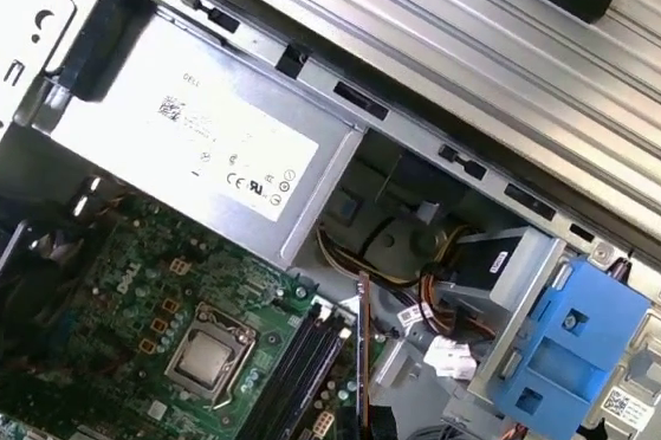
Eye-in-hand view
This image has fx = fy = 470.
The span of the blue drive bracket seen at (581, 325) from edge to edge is 46 mm.
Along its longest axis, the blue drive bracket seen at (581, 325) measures 81 mm.
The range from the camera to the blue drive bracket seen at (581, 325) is 223 mm.
